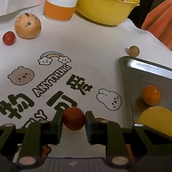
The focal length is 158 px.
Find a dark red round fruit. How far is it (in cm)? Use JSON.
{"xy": [73, 118], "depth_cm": 14.0}
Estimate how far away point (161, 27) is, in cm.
68.7
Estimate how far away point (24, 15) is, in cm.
26.8
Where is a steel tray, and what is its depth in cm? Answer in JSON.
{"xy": [157, 71], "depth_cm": 31.7}
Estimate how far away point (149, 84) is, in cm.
28.5
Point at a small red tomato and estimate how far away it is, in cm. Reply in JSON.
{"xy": [9, 38], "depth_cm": 25.3}
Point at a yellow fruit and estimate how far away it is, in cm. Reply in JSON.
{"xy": [158, 121], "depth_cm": 15.8}
